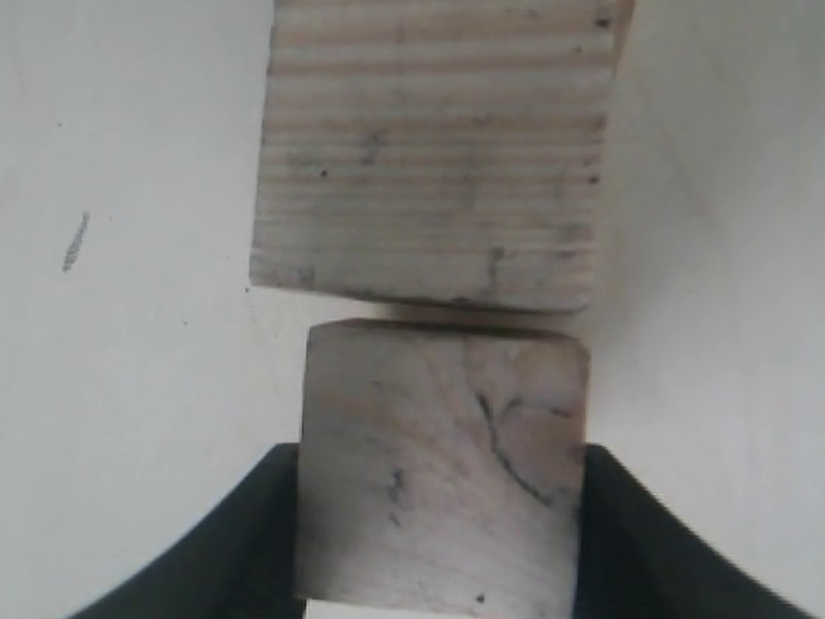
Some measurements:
Relative to the gripper, how far over to the left or right is the smallest cube?
right by 0.1 cm
Up or down in the image to point at the smallest cube?
up
